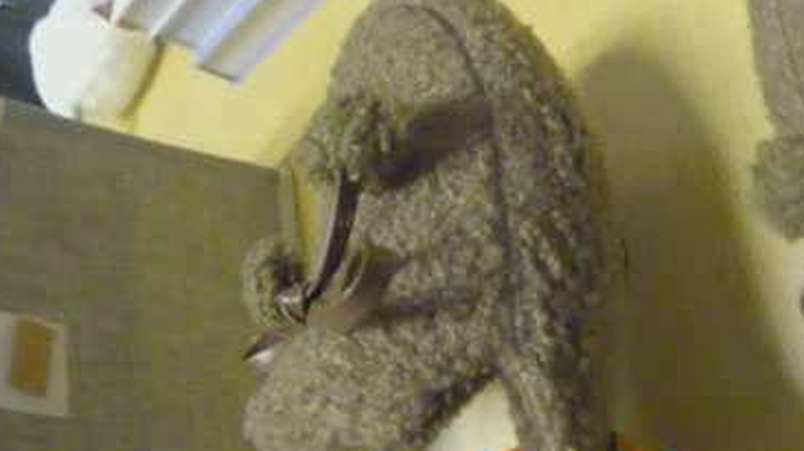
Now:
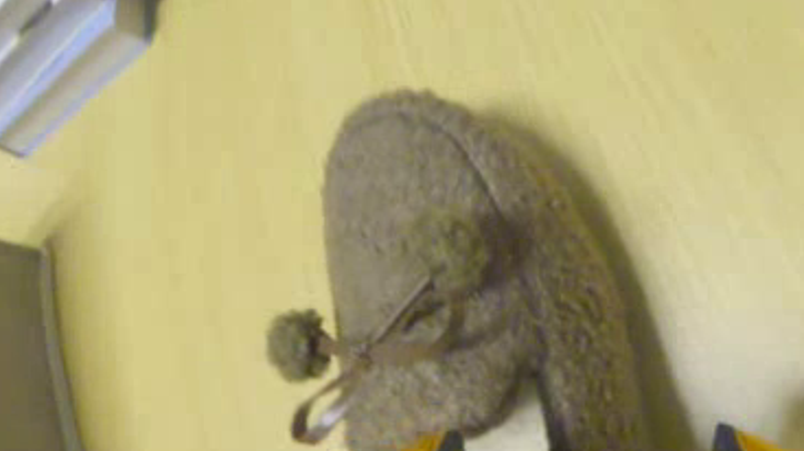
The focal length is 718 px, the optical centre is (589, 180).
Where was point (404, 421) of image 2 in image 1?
out of view
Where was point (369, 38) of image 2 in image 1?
out of view
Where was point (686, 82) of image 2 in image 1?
out of view
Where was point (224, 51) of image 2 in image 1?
out of view
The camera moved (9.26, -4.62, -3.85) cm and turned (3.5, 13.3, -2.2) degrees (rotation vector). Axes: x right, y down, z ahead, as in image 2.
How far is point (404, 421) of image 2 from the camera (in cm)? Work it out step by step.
Match in image 1: out of view, so can't triangulate
Estimated depth ~ 17.5 cm
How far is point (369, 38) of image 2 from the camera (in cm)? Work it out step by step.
Match in image 1: out of view, so can't triangulate
Estimated depth ~ 31.8 cm
